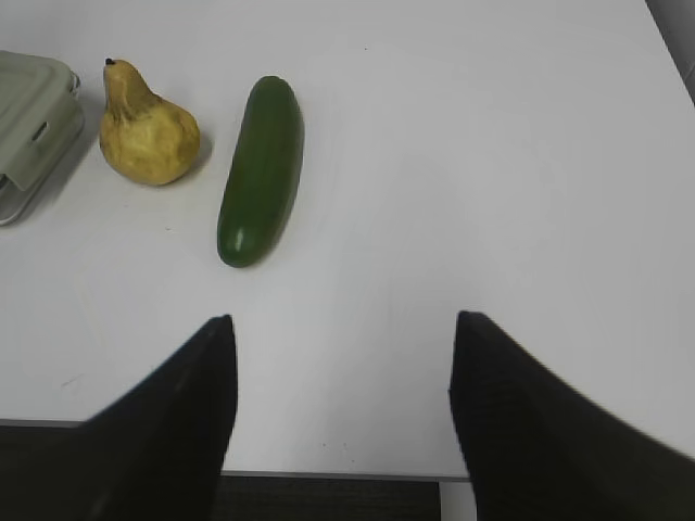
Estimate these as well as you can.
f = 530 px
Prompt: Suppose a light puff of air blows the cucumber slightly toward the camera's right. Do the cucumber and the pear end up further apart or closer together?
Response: further apart

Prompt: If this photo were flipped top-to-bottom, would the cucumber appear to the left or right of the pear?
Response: right

